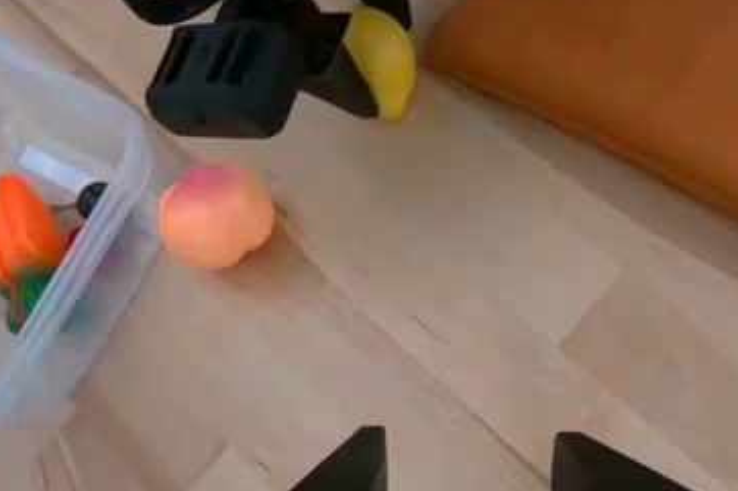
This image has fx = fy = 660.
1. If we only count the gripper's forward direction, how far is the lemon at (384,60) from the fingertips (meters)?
approximately 0.240 meters
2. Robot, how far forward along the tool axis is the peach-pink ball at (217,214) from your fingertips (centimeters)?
approximately 20.7 centimeters
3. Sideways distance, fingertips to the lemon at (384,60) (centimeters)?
left: 1.9 centimeters
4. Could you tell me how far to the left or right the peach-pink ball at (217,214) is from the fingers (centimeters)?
left: 9.4 centimeters
